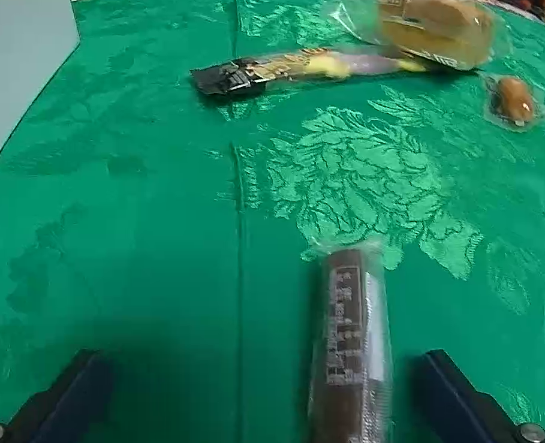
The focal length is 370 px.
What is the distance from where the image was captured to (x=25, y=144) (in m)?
0.187

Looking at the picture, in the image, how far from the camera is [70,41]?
0.873 feet

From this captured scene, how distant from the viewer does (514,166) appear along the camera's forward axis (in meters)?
0.180

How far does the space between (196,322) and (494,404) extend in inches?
3.78

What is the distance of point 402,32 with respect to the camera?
0.687ft

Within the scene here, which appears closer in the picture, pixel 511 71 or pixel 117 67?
pixel 117 67

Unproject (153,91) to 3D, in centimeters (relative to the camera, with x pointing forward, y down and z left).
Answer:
(21.6, -8.3, 7.4)

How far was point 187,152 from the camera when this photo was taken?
176mm

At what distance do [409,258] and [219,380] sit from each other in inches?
3.34

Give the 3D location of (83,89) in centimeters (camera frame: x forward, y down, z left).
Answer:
(22.5, -9.6, 13.1)

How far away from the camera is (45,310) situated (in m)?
0.120

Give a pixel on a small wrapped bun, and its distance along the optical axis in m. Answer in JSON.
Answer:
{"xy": [513, 102], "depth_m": 0.207}

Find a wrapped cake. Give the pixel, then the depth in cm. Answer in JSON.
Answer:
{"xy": [425, 24], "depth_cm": 19.9}

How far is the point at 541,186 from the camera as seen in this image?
0.560ft

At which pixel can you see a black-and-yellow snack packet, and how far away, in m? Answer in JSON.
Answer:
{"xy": [301, 66], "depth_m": 0.208}

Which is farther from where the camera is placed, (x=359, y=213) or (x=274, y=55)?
(x=274, y=55)

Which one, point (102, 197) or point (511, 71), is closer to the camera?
point (102, 197)

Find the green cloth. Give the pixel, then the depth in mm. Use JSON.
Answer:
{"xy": [145, 208], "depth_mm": 153}

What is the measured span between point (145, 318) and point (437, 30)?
23.0 centimetres

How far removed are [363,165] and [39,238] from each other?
153mm

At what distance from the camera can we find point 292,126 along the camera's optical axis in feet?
0.623
